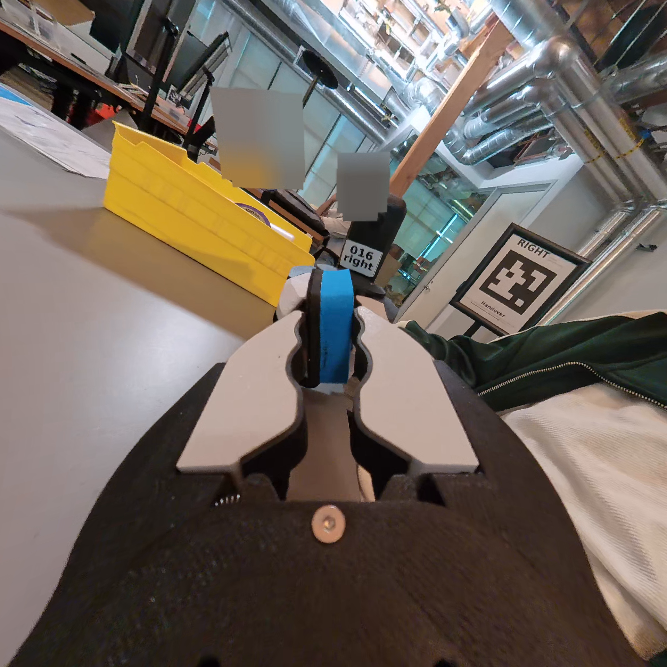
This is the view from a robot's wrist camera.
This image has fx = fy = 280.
* **the spot at pixel column 338, row 59 depth estimate:** 418 centimeters.
* **the spot at pixel column 1, row 385 z-depth:** 14 centimeters.
* **sensor-to-spot at pixel column 484, row 177 distance:** 402 centimeters.
